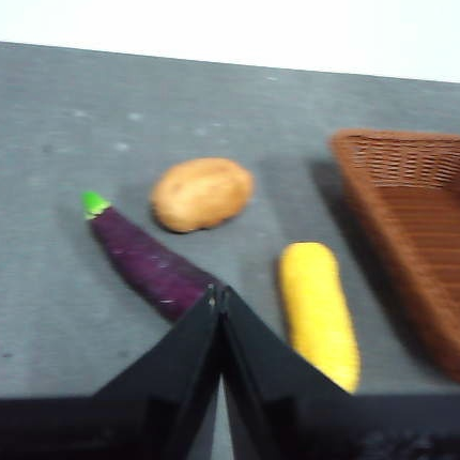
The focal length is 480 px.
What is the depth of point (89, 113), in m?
0.573
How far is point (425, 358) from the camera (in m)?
0.368
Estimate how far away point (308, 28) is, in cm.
75.7
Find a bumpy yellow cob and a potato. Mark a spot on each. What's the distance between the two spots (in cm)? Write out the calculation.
Bumpy yellow cob: pixel (322, 332), depth ~ 32.7 cm
Potato: pixel (198, 193), depth ~ 40.6 cm
Gap in the image plane ~ 12.9 cm
Depth gap = 40.6 - 32.7 = 7.9 cm
Distance = sqrt(gap in the image plane**2 + depth gap**2) = sqrt(12.9**2 + 7.9**2) = 15.1 cm
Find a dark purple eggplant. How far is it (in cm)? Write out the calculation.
Location: (161, 275)
Opposite edges: (124, 278), (152, 238)
Apparent size = sqrt((152 - 124)**2 + (278 - 238)**2) = 49 px
Physical size ~ 3.6 cm
Depth = focal length * physical size / apparent size = 480 * 3.6 / 49 = 35.3 cm
